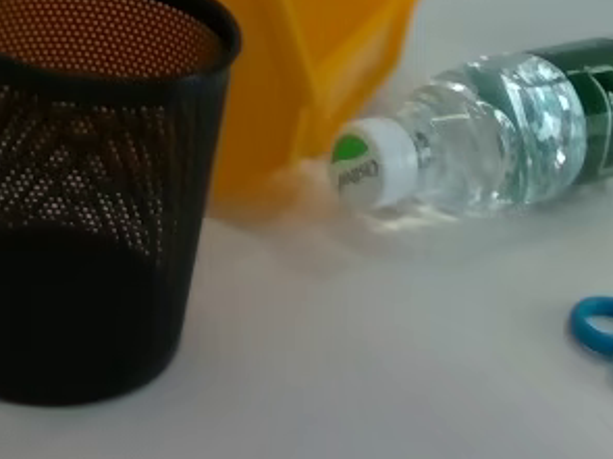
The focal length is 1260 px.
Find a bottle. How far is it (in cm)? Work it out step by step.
Pixel: (501, 133)
Edges: (494, 57), (527, 207)
Size in the image = sqrt((527 - 494)^2 + (207 - 57)^2) = 154 px
Real size ≈ 6.0 cm
Distance = focal length * real size / size in the image = 1260 * 6.0 / 154 = 49.1 cm
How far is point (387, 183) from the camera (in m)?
0.442
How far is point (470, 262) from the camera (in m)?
0.465
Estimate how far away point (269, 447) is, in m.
0.355
